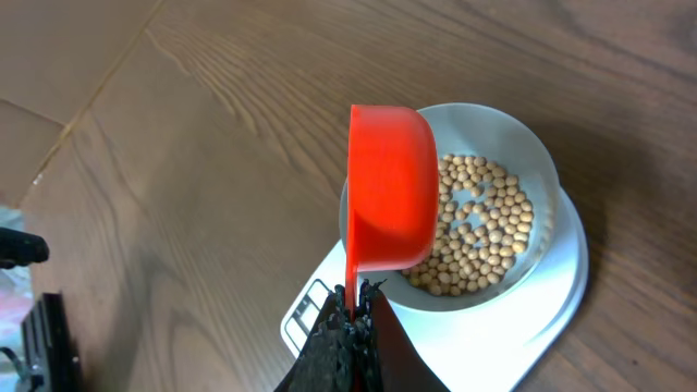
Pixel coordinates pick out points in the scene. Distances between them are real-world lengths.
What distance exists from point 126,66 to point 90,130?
0.475 ft

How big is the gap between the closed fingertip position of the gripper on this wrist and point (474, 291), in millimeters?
134

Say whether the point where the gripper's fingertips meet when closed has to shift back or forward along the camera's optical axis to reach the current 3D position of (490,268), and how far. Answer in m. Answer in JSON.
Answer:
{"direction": "forward", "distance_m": 0.109}

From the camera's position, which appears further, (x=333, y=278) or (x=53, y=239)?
(x=53, y=239)

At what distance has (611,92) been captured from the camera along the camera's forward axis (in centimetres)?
24.5

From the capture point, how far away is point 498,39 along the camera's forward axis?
0.303 metres

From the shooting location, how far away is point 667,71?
23.2 centimetres

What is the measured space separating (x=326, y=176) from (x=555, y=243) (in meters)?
0.209

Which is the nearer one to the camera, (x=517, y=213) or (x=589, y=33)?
(x=517, y=213)

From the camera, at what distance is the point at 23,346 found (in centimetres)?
49.3

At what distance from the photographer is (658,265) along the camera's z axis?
202mm

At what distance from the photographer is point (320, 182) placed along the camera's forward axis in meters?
0.350

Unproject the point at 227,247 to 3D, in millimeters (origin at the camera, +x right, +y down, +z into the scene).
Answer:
(-129, 59, 386)

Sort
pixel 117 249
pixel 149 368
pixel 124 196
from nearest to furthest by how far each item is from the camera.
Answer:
pixel 149 368 < pixel 117 249 < pixel 124 196

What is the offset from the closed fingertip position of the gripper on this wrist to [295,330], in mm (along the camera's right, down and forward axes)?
(-40, 77, 194)

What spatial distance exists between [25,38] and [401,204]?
2.763ft

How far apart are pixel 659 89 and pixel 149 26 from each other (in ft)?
2.705

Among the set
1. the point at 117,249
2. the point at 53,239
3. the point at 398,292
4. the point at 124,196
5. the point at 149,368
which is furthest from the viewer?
the point at 53,239

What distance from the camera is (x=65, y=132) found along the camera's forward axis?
0.743 meters

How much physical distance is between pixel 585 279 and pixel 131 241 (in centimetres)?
52.1

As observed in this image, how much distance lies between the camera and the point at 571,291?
0.190 metres

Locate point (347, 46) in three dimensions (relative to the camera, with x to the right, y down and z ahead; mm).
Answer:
(3, -167, 397)

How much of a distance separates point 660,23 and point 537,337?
0.765 feet

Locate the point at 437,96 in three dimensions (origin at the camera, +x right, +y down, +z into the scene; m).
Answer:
(0.082, -0.087, 0.315)

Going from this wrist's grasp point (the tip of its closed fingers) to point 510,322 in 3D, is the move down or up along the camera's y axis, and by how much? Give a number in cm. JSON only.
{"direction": "down", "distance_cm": 3.7}

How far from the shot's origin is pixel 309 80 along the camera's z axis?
1.345ft

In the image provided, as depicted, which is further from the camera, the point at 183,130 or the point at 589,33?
the point at 183,130
